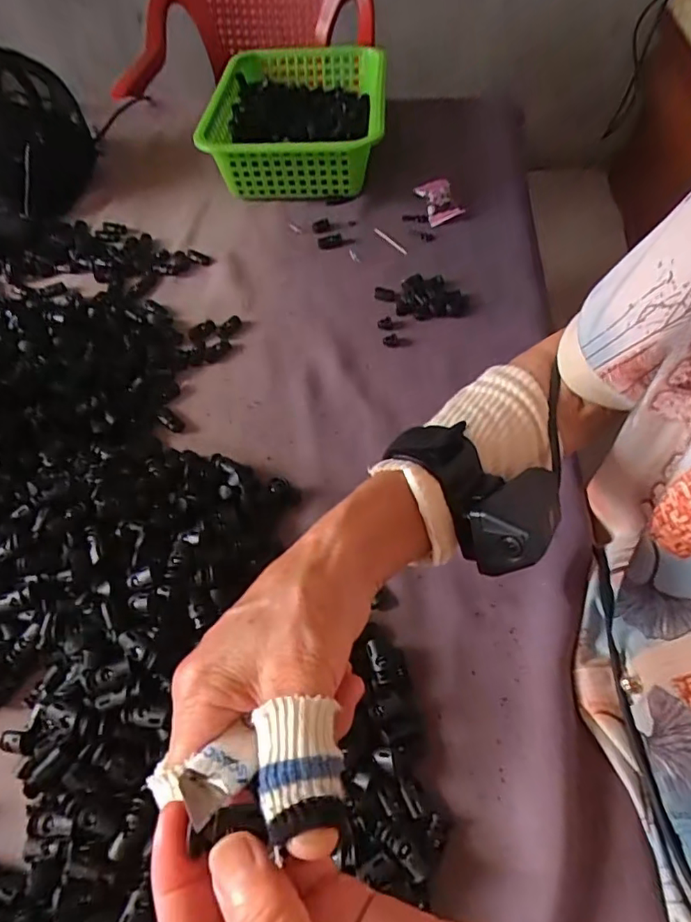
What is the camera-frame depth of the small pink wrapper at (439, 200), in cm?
63.3
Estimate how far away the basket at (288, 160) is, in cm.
69.4
